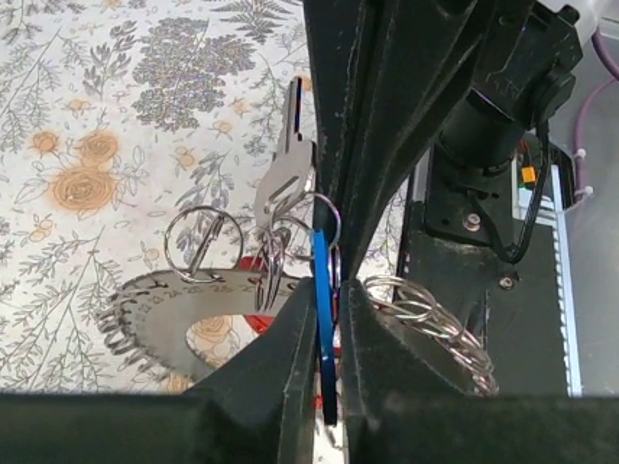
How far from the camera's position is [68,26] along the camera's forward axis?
0.52 metres

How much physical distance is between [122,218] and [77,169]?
0.190 feet

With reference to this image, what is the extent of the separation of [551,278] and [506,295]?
0.145 ft

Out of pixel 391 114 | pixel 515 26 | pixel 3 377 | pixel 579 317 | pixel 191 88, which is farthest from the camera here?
pixel 191 88

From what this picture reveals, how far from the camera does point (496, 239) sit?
42.1 cm

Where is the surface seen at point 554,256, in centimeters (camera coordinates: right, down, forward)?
(19.2, 1.9, 43.0)

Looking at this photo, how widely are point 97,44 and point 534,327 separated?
437 mm

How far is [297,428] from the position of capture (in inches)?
2.63

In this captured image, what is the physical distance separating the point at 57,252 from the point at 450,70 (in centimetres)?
31.9

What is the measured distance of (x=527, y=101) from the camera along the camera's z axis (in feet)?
1.23

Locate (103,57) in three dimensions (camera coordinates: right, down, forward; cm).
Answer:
(-18.0, -15.4, 49.9)

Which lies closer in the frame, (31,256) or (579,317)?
(31,256)

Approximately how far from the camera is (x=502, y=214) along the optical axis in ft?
1.45

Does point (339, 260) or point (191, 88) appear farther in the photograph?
point (191, 88)

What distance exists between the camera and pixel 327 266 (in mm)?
134

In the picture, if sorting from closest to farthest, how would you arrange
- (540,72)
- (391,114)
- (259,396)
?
(259,396) → (391,114) → (540,72)

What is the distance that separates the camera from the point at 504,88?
14.78 inches

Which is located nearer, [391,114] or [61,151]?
[391,114]

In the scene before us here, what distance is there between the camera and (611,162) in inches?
19.98

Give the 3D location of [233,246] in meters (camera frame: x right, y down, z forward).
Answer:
(-0.054, 0.010, 0.410)

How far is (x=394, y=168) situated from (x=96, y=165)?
0.33 meters

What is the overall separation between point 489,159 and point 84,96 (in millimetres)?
336

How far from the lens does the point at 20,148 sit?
1.405ft
